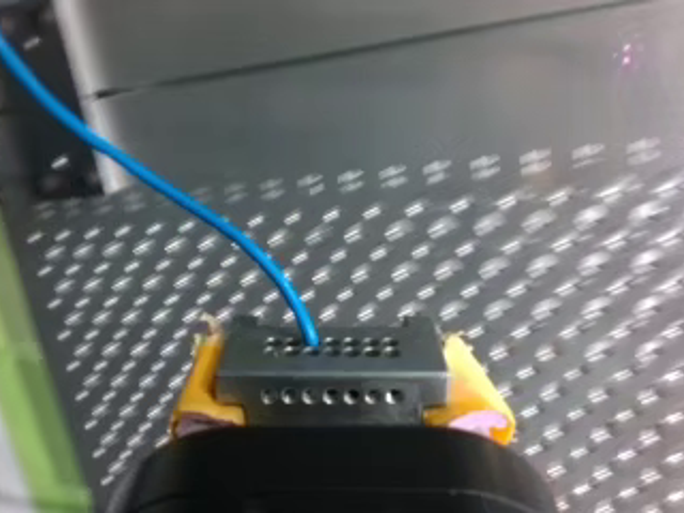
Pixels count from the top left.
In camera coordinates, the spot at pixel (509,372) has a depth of 0.30m.
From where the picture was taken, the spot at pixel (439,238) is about 0.29m away.
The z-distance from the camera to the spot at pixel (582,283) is 0.28m.
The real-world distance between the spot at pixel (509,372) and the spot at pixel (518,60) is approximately 0.14m.
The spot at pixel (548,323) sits 0.29m from the camera.
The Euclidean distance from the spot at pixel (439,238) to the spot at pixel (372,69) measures 0.08m.
